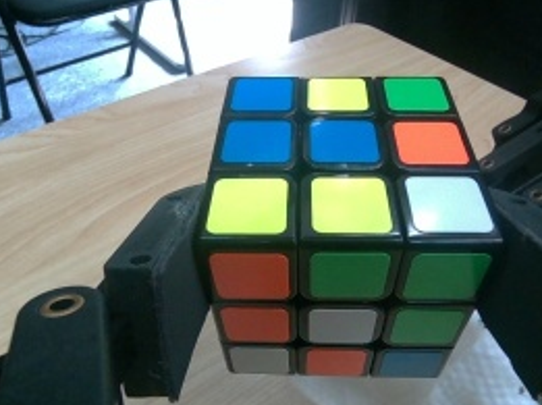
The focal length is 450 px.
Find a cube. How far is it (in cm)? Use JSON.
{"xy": [347, 231], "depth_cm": 7.3}
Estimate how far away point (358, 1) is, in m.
1.455
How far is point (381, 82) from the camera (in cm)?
10.3
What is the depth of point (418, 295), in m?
0.083
